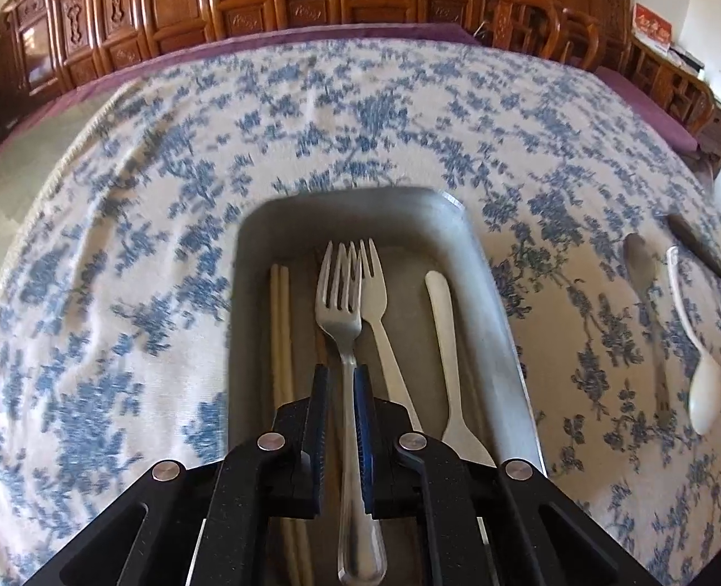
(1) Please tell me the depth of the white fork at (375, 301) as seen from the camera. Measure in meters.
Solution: approximately 0.200 m
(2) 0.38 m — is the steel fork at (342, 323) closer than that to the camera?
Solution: yes
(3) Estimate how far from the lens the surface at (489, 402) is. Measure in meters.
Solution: approximately 0.163 m
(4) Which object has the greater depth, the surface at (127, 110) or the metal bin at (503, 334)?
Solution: the surface at (127, 110)
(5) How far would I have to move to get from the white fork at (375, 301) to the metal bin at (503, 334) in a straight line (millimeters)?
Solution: approximately 80 mm
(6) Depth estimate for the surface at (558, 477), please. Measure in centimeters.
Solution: approximately 15.0 cm
